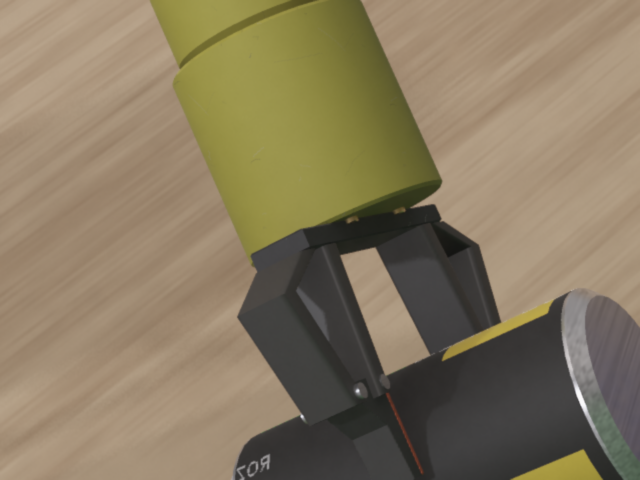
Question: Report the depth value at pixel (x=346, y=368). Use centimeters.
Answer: 53.2

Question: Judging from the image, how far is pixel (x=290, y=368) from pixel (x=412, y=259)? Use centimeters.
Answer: 9.8

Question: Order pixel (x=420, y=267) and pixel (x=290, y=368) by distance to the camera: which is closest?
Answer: pixel (x=290, y=368)

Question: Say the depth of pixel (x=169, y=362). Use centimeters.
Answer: 70.3

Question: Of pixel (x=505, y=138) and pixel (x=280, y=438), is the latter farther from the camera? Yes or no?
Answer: no

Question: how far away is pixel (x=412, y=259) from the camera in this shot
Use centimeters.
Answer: 60.1

